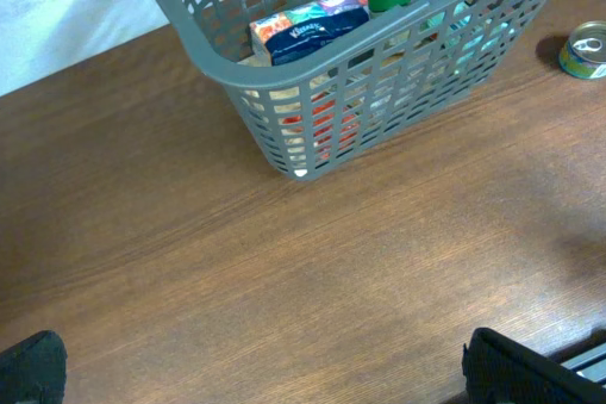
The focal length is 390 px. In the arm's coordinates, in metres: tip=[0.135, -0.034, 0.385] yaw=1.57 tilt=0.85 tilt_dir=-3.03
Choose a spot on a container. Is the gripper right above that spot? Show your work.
Container: pixel (323, 105)
Where the gripper would land: (320, 369)
Error right in the image ≈ 0.016 m
Error up in the image ≈ 0.240 m
Image right, in the arm's axes = (cos(yaw), sin(yaw)) = (cos(1.57), sin(1.57)) = (0.001, 1.000)
Image up, in the arm's axes = (-sin(yaw), cos(yaw)) = (-1.000, 0.001)
Move = error right × image right + error up × image up = 0.016 × (0.001, 1.000) + 0.240 × (-1.000, 0.001) = (-0.240, 0.016) m
Target = tip + move = (0.135, -0.034) + (-0.240, 0.016) = (-0.105, -0.018) m
Length of the move = √((-0.240)² + 0.016²) = 0.241 m
Lined up (within 0.02 m)? 0.241 ≥ 0.02, so no
